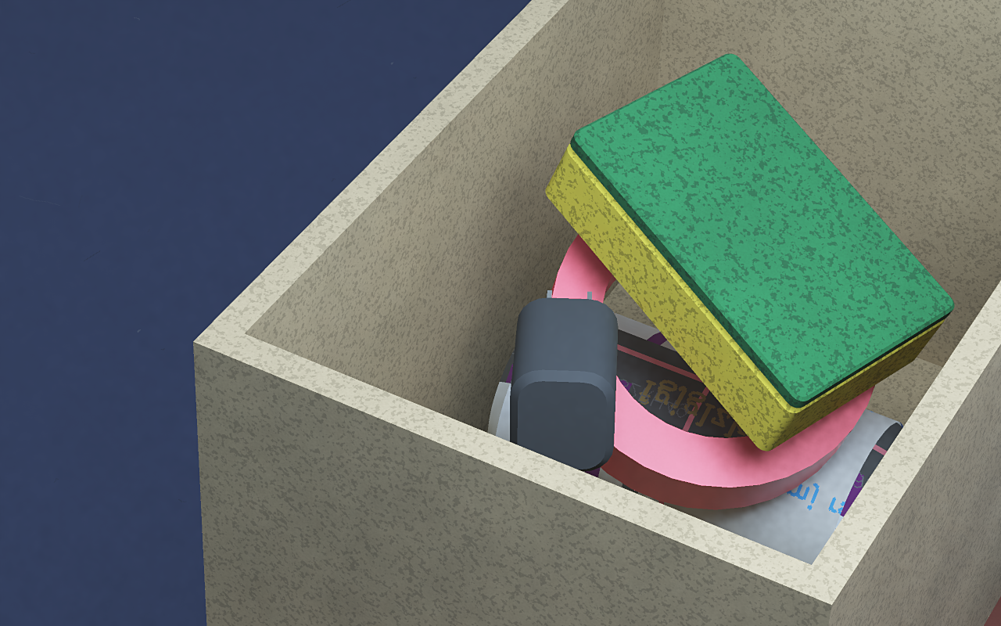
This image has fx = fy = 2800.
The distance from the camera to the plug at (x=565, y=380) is 0.83 meters.
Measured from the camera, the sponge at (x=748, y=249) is 0.87 meters away.
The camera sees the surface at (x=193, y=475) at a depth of 2.00 meters.
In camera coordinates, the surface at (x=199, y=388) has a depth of 0.81 meters.
